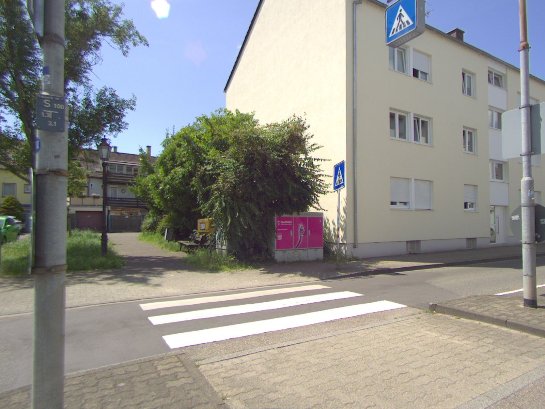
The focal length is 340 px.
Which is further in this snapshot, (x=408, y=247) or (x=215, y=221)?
(x=408, y=247)

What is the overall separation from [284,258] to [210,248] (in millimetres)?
2915

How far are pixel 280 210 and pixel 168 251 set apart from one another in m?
5.49

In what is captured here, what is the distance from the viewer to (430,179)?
15.1 meters

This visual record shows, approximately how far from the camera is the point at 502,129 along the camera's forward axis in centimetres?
546

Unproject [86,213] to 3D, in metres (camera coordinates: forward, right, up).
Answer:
(32.84, -18.12, -0.82)

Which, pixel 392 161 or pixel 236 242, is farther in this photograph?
pixel 392 161

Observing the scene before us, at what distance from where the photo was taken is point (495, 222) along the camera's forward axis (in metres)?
18.5

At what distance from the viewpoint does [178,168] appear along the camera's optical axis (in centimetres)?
1448

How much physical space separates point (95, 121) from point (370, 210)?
34.3 ft

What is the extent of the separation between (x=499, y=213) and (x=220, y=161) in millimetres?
16626

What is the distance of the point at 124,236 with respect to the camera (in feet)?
69.2

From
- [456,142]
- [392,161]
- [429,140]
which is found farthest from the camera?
[456,142]

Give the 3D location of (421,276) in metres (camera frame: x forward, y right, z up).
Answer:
(8.49, 3.78, -1.76)

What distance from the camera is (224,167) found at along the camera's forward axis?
1017 centimetres

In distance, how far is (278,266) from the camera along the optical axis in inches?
390

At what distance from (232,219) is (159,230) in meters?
11.1

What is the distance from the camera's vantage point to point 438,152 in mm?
15530

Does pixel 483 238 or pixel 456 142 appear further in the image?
pixel 483 238

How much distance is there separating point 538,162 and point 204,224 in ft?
70.8

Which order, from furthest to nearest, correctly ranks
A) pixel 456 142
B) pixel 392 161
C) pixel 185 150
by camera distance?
pixel 456 142 → pixel 392 161 → pixel 185 150

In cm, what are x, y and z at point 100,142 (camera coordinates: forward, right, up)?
(1126, -574, 197)

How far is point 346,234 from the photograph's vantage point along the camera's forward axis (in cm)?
1239
